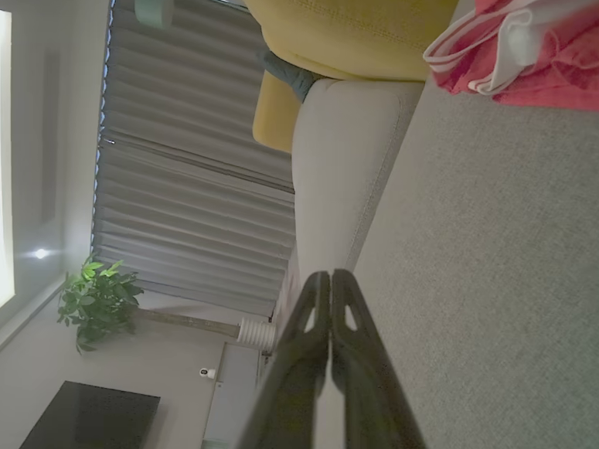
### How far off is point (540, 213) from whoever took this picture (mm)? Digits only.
179

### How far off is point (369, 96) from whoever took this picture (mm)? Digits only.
792

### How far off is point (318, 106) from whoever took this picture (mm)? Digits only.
1671

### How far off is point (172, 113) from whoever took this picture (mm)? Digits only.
3781

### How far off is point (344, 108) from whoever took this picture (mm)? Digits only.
1022

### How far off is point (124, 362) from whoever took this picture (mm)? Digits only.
3328

